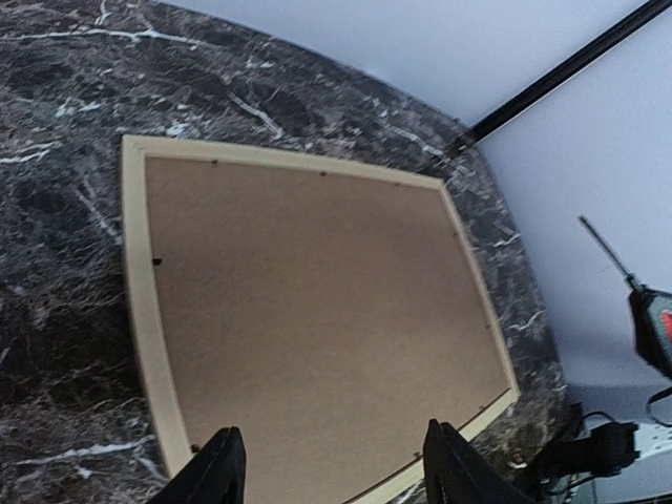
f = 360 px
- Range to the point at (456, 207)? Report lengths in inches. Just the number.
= 22.7
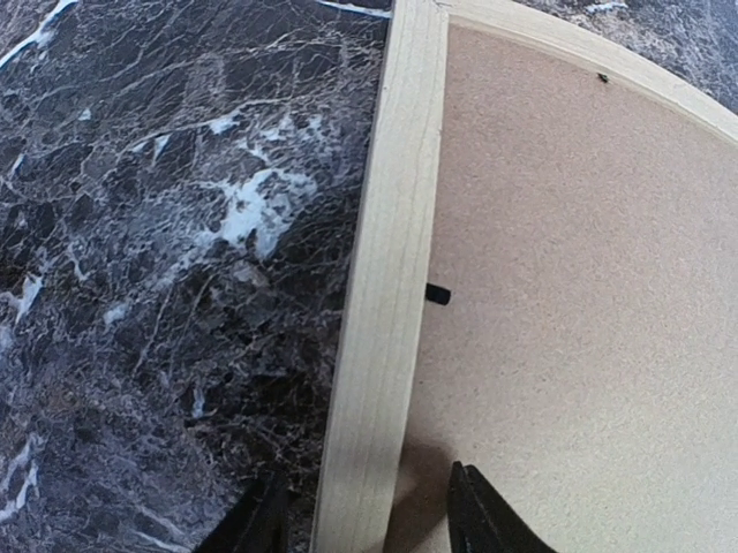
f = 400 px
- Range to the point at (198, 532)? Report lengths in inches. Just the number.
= 4.1
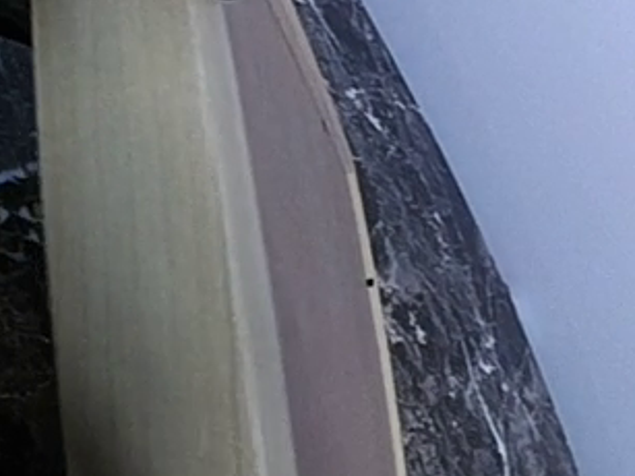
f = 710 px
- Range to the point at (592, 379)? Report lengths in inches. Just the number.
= 27.1
